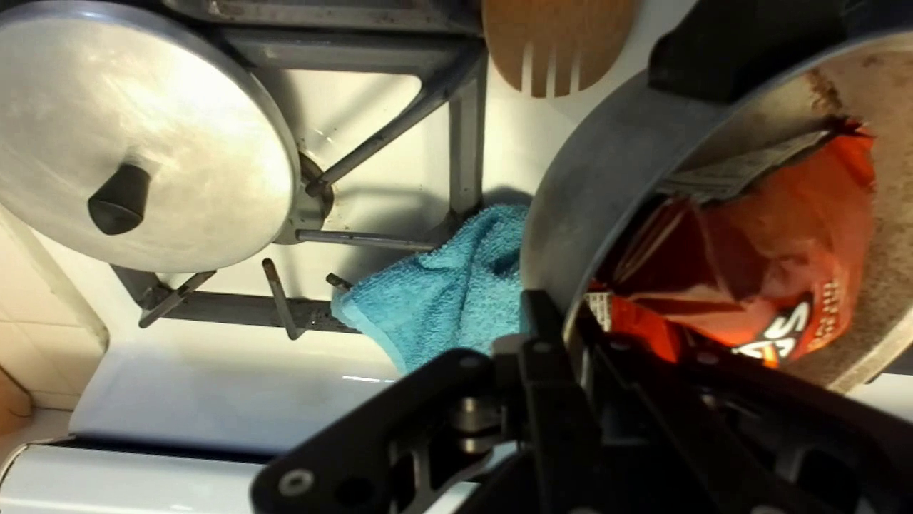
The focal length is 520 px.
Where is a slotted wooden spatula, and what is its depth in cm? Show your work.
Pixel: (556, 43)
Opposite edges: (488, 48), (622, 48)
Apparent size = 622 − 488 = 134 px
Real size ≈ 6.0 cm
Distance from the camera = focal length × real size / apparent size = 520 × 6.0 / 134 = 23.3 cm
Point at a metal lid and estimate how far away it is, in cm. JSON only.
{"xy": [207, 135], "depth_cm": 23.9}
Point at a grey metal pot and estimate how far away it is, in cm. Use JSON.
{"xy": [606, 164], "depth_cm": 14.1}
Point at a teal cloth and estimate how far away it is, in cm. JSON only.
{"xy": [449, 293], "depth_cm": 31.3}
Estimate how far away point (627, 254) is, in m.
0.159
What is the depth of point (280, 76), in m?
0.289
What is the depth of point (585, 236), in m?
0.138
